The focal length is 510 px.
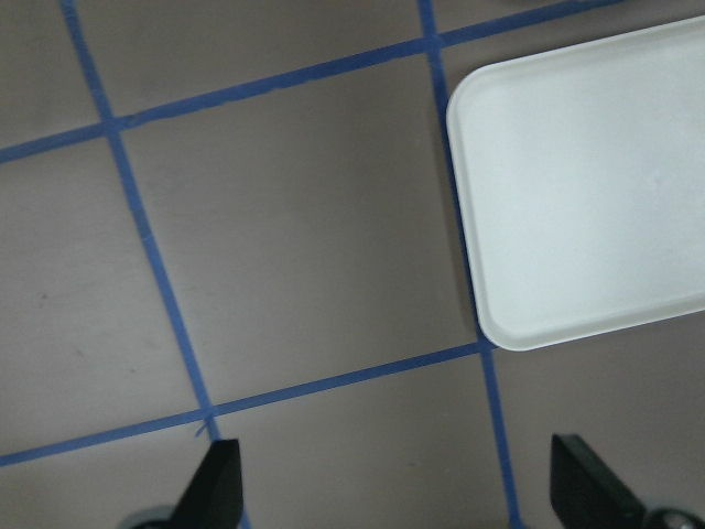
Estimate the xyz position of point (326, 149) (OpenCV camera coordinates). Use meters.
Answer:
(-0.021, -0.086, 0.383)

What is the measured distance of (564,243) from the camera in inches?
16.02

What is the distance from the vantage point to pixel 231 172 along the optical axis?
0.385 metres

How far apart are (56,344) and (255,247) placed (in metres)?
0.182

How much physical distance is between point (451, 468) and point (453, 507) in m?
0.042

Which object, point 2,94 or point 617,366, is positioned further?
point 617,366

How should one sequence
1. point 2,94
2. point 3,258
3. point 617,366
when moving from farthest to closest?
point 617,366
point 3,258
point 2,94

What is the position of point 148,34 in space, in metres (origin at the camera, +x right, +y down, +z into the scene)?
(-0.145, -0.161, 0.358)

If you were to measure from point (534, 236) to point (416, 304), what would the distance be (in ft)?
0.353

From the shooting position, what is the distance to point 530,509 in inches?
18.65

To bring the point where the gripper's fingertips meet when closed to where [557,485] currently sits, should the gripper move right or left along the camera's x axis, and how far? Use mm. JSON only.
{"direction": "right", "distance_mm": 44}

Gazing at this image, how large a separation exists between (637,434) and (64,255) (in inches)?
19.94

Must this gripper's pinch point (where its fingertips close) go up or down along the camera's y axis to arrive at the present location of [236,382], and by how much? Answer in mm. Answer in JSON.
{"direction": "down", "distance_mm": 42}

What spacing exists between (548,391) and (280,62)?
1.131ft

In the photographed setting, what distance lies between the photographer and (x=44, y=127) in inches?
14.63

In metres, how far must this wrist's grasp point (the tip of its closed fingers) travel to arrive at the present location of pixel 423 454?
0.318

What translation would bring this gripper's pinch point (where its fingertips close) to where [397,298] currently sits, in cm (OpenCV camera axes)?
(2.3, -3.0, 25.6)

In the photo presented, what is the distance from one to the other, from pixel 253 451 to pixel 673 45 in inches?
18.14

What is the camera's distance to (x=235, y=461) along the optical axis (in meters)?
0.138

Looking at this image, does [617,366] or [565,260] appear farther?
[617,366]

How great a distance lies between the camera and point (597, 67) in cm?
37.3

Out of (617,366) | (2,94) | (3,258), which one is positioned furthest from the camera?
(617,366)

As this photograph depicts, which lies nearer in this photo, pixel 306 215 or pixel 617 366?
pixel 306 215

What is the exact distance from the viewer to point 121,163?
14.98 inches

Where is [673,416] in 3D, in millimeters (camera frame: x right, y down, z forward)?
(282, 134, 452)

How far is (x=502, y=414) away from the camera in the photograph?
1.465 feet

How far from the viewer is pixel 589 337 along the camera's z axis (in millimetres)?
429
